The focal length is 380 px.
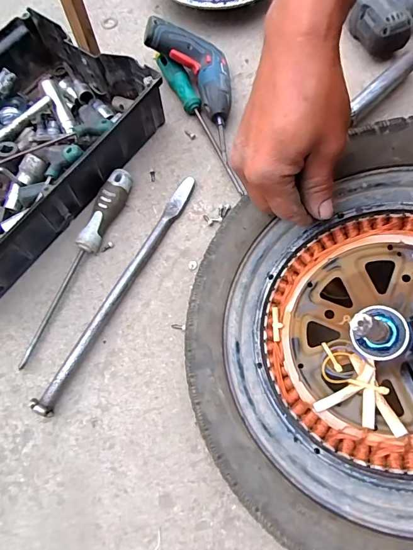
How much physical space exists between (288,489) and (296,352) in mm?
107

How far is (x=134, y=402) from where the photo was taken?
405 mm

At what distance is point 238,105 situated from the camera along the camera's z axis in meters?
0.540

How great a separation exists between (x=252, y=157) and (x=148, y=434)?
29.2 centimetres

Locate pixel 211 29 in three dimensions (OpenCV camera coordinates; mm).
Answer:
(7, -380, 587)

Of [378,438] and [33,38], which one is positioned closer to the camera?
[378,438]

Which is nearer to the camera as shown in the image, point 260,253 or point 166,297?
point 260,253

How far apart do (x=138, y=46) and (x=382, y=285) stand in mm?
515

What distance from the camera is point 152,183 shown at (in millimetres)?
501

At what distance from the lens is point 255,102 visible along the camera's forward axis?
0.889 ft

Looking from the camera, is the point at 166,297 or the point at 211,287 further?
the point at 166,297

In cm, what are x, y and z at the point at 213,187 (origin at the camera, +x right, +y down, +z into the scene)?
(0.9, -11.5, 49.7)

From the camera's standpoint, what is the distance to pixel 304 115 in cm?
25.1

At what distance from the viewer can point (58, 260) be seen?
0.468 meters

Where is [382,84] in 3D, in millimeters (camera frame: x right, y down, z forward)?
(232, -251, 500)

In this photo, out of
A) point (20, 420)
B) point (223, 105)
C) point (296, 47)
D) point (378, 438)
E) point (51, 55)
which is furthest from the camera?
point (51, 55)

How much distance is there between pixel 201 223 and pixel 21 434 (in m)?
0.309

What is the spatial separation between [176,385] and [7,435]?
0.183m

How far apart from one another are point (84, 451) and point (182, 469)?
0.333ft

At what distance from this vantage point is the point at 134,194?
0.493 m

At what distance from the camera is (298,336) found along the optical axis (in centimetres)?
33.2

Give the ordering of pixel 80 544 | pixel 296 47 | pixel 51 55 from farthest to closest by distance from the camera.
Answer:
pixel 51 55 → pixel 80 544 → pixel 296 47

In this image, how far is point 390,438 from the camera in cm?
27.6
